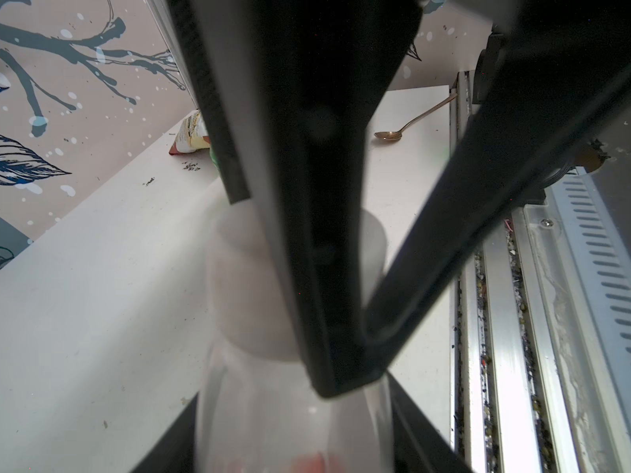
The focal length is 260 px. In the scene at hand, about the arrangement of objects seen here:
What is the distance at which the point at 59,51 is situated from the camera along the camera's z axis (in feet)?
1.700

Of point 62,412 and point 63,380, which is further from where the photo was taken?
point 63,380

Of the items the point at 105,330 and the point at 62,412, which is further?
the point at 105,330

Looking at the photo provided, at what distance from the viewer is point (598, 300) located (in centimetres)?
24.1

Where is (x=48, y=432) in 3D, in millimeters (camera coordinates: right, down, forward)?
(-258, 177, 246)

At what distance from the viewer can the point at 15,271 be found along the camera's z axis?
0.431 metres

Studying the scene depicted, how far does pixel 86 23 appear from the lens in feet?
1.817

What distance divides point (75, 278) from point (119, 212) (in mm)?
147

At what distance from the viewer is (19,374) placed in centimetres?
29.5

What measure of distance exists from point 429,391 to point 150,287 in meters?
0.340

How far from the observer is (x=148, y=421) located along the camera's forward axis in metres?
0.237

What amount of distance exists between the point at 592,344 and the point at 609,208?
0.161m

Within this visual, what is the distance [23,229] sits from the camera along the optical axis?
493 mm

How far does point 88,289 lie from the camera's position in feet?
1.202

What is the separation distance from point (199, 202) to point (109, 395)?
28.5 centimetres

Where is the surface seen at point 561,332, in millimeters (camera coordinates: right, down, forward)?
(200, 73, 229)

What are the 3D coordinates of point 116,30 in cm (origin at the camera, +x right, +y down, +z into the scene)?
(-48.3, -46.7, 60.8)

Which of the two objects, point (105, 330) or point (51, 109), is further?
point (51, 109)

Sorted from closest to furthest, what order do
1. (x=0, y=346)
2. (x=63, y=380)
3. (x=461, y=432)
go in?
(x=461, y=432) < (x=63, y=380) < (x=0, y=346)

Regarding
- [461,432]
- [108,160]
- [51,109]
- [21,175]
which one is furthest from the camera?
[108,160]

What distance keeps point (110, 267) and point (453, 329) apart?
1.511 ft

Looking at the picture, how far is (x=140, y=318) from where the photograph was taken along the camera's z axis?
1.038ft

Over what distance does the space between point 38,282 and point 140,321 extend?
0.247m
